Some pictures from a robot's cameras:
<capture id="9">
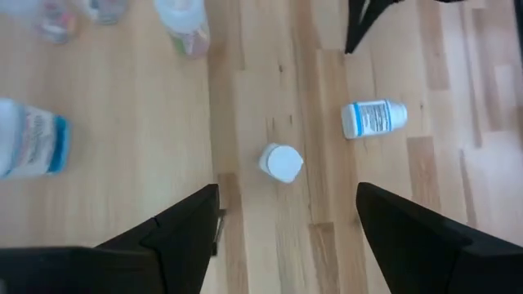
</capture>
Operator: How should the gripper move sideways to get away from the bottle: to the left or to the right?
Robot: Left.
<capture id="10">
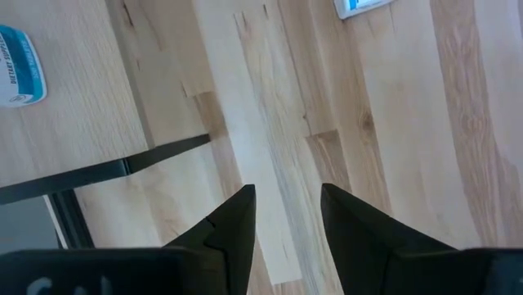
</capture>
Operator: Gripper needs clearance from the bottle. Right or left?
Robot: Right.
